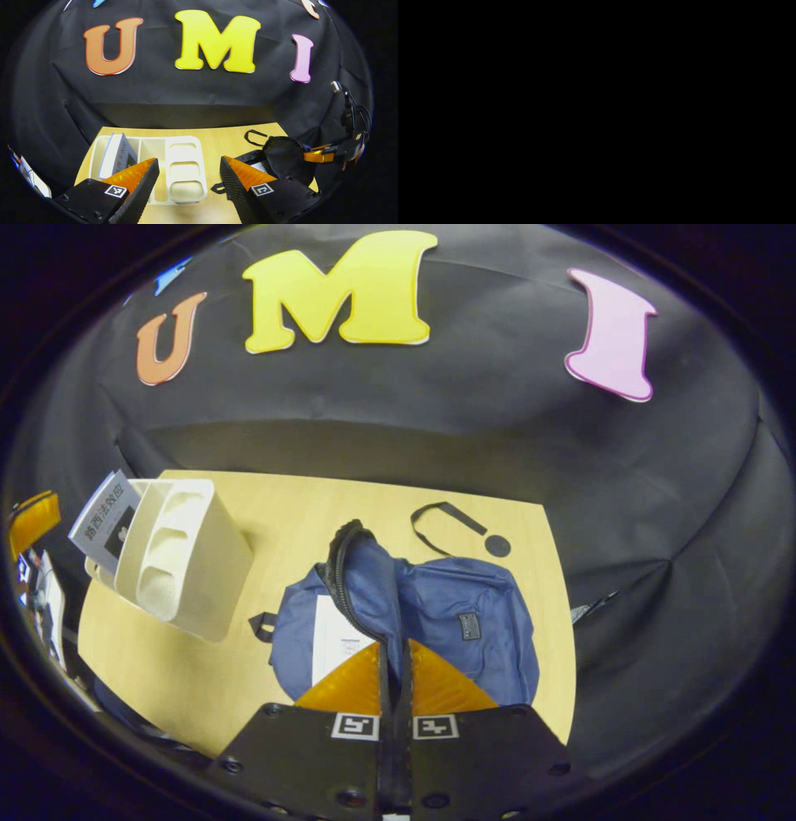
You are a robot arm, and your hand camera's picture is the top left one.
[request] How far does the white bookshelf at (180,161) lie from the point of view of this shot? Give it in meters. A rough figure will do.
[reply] 0.32 m
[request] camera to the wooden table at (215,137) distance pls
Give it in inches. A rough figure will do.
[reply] 25 in
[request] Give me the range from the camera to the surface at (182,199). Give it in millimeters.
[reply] 242 mm
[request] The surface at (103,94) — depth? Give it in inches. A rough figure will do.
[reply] 18 in
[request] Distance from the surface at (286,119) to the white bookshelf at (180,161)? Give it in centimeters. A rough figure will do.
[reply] 72 cm
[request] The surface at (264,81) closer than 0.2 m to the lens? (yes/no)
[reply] no
